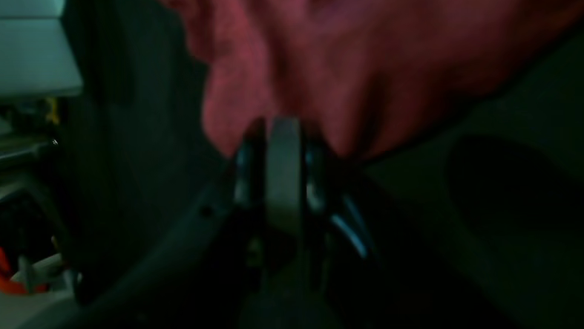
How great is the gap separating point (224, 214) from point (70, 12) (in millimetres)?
518

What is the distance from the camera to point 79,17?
18.66 inches

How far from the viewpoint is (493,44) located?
147 millimetres

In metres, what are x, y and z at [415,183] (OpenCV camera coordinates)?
(0.060, 0.010, 0.199)

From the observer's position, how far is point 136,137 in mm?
447

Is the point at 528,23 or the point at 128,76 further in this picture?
the point at 128,76

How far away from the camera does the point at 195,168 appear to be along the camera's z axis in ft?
1.199

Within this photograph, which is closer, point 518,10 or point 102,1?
point 518,10

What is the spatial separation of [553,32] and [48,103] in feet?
2.433

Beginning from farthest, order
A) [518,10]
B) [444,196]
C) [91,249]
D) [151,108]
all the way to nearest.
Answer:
[91,249] → [151,108] → [444,196] → [518,10]

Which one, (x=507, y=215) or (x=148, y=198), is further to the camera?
(x=148, y=198)

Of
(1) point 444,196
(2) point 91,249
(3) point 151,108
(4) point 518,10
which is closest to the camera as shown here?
(4) point 518,10

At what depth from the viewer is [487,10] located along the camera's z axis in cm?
14.2

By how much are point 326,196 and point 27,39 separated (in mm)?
552

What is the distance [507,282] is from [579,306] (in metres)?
0.027

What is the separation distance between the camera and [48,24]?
51.3 cm

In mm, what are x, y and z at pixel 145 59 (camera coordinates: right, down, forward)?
(-136, -97, 380)

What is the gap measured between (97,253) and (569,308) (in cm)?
73.3

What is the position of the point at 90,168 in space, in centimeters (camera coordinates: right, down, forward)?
(-29.9, 0.6, 60.3)

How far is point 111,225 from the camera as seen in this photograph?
605 mm

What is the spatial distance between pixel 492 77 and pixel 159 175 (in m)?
0.347

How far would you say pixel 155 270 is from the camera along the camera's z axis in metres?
0.065

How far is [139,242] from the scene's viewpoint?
532mm
